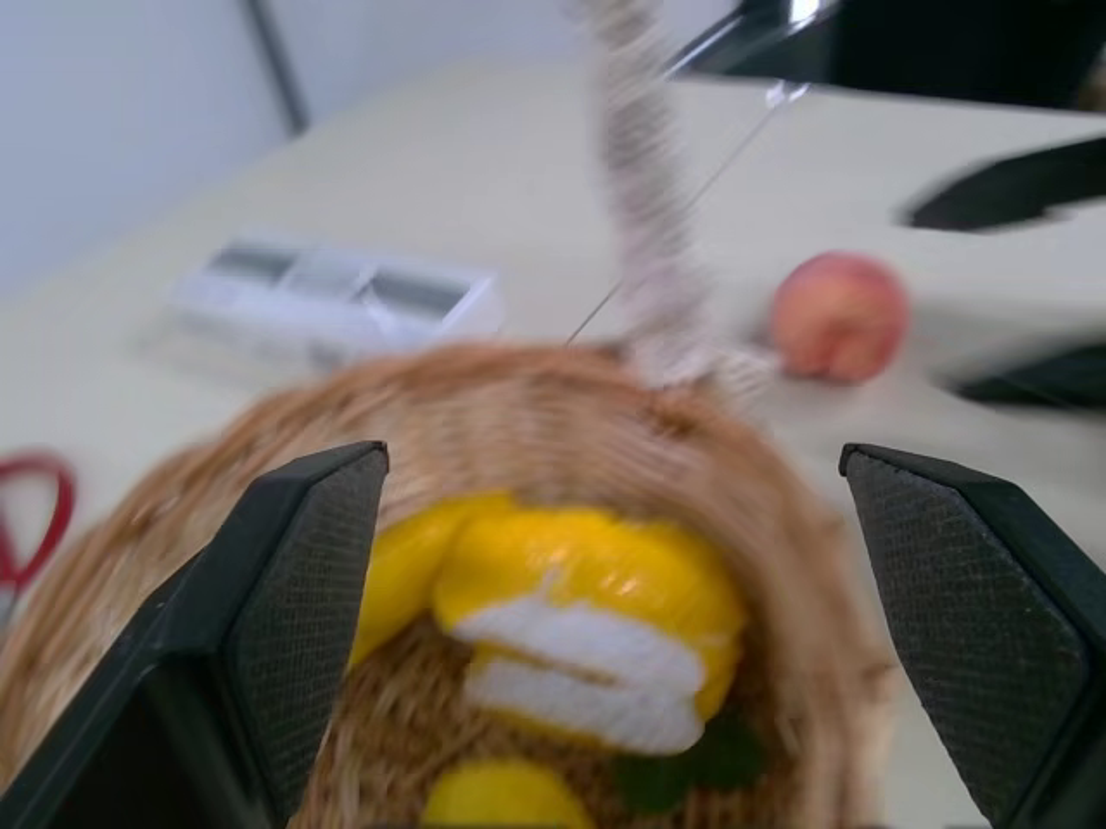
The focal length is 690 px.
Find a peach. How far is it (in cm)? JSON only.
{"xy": [842, 306], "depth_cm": 29.4}
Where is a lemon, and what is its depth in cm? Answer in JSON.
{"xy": [489, 793], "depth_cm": 16.6}
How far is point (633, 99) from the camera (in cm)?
12.9
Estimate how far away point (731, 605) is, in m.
0.19
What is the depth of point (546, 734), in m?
0.21
